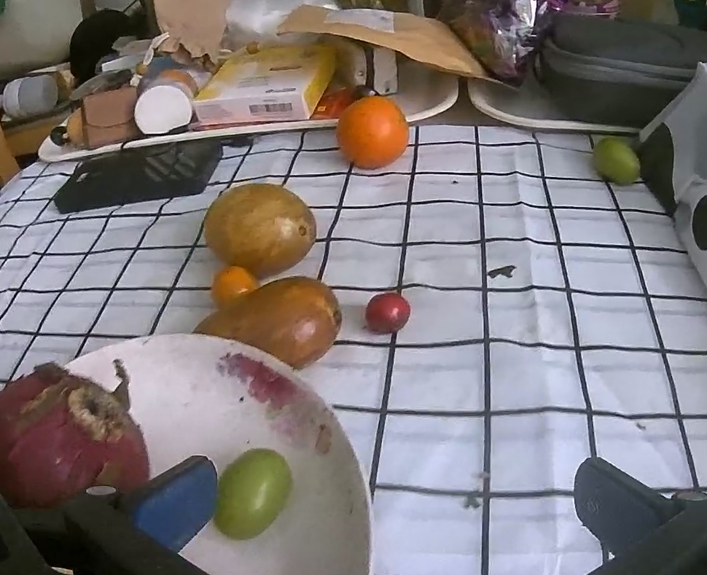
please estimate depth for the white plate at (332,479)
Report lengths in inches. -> 7.7
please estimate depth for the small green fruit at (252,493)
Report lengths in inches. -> 7.5
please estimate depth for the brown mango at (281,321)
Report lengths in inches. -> 9.7
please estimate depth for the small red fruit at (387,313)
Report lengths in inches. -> 10.4
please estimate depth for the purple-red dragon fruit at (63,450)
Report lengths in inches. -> 6.5
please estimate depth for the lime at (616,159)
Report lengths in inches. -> 13.3
